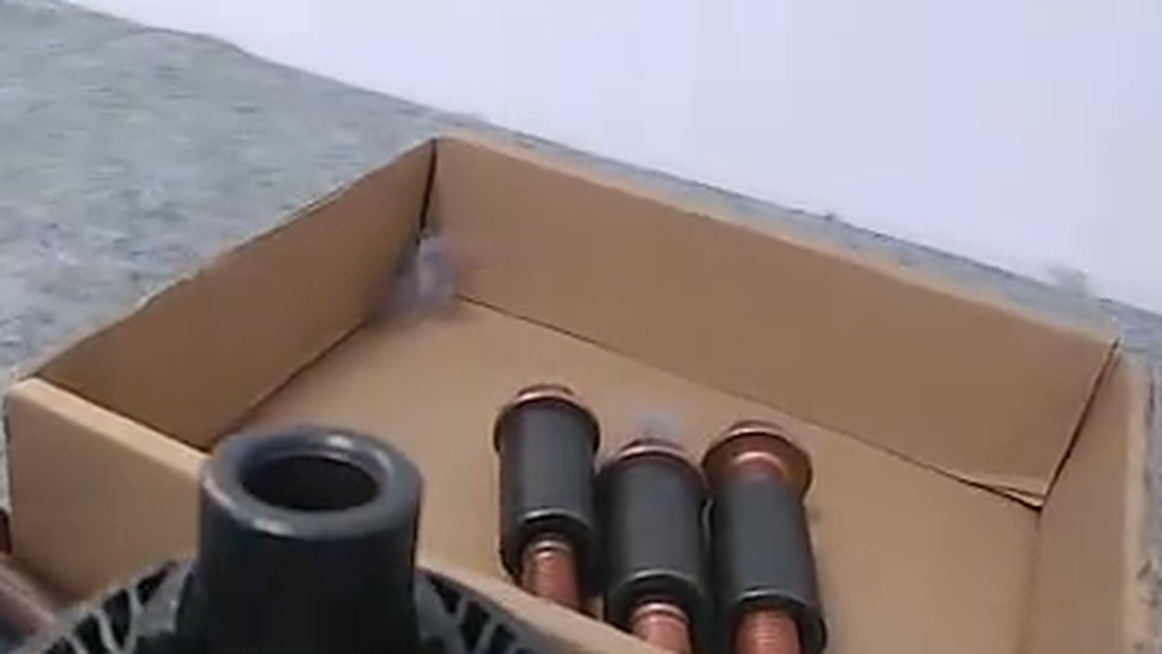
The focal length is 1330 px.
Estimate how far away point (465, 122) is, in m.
0.477
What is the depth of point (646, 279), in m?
0.308
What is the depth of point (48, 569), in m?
0.210
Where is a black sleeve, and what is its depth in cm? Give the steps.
Position in the image: (300, 625)
Edges: (195, 648), (414, 653)
Size in pixels = √((414 - 195)² + (653 - 648)²) = 219 px
Physical size ≈ 1.8 cm
Depth = focal length × physical size / size in pixels = 1330 × 1.8 / 219 = 10.9 cm
